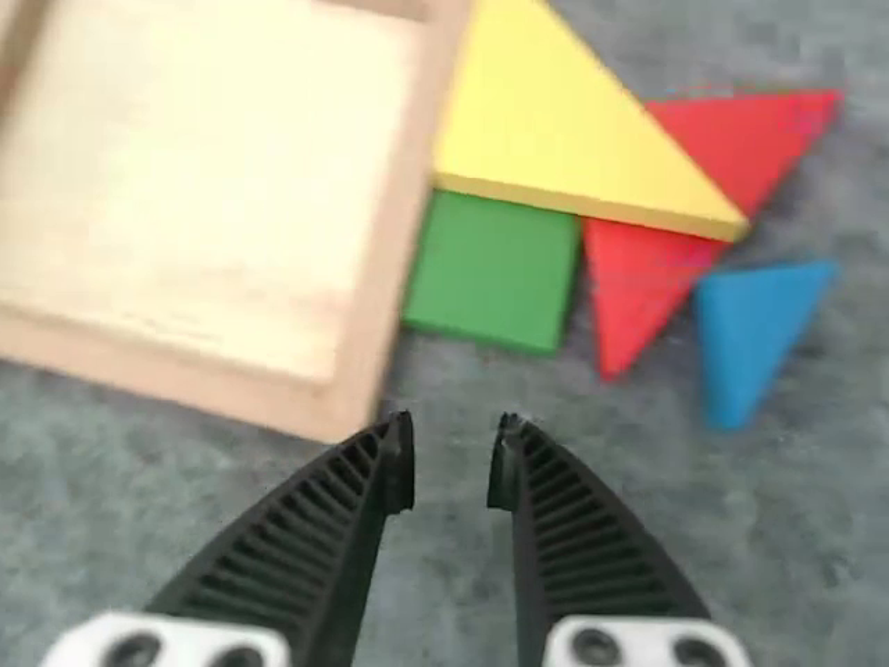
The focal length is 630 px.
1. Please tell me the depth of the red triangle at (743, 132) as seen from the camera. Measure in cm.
15.7 cm
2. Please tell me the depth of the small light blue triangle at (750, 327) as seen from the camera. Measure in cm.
14.1 cm
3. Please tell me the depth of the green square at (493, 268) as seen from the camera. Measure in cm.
14.8 cm
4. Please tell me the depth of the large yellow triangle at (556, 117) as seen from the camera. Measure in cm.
15.6 cm
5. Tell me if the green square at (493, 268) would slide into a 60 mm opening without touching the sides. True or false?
True
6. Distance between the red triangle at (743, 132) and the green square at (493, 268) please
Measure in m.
0.072 m
